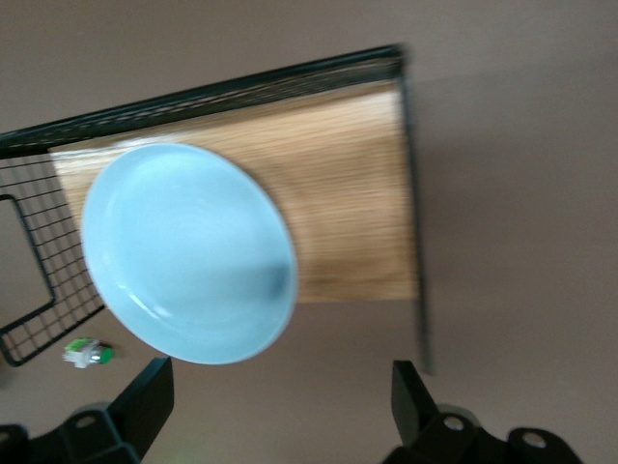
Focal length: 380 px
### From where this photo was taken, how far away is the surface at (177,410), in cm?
60.8 cm

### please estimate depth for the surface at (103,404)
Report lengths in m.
0.656 m

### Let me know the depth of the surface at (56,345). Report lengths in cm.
63.5 cm

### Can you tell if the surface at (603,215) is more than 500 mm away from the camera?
no

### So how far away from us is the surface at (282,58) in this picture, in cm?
39.4 cm

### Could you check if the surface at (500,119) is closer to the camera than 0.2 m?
no

